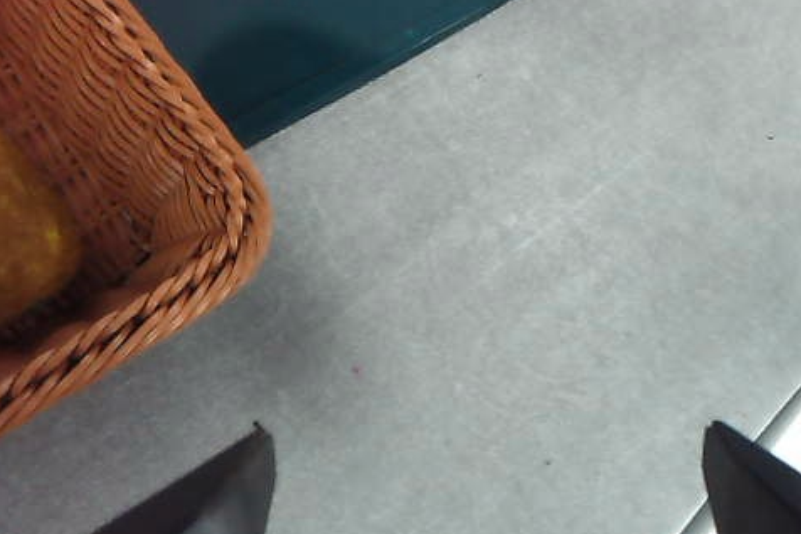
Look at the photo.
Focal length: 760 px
> depth of the wicker basket at (x=145, y=130)
I'd say 26.9 cm.
> Along the tool's pointing axis, how far past the tip is the dull yellow-brown oval fruit at (x=0, y=238)?
11.6 cm.
> Horizontal alignment with the wicker basket at (x=145, y=130) requires moving which way, left or right?
My answer: left.
